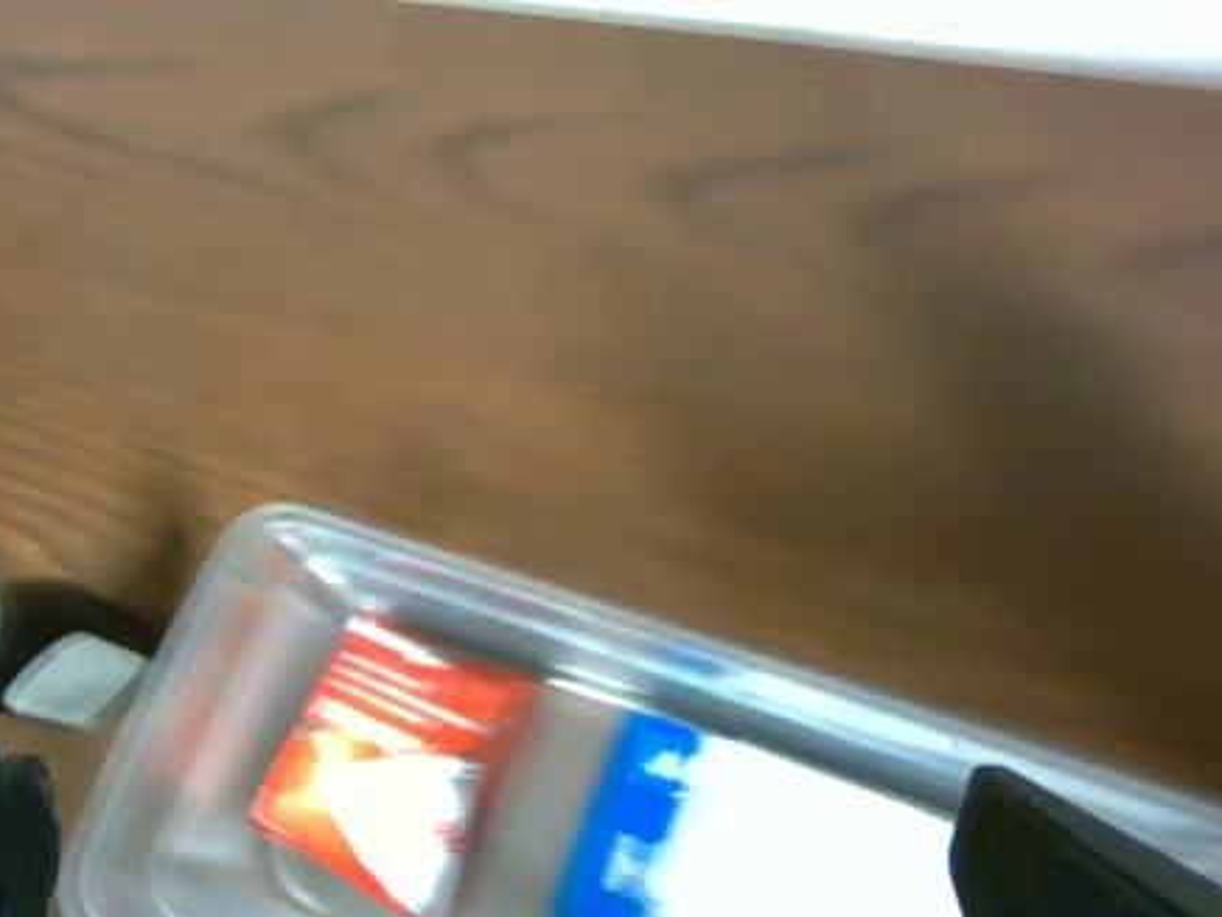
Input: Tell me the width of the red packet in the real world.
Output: 6.6 cm
